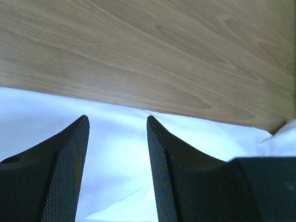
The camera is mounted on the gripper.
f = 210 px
Operator: how far is the white cloth near (15,123) off the gripper centerline, left or right?
a: 87 mm to the left
b: 87 mm to the right
Robot: a: 87 mm to the left
Operator: The white cloth near (15,123): how far in front of the fingers, along the direction the hand points in mm?
Robot: 15 mm
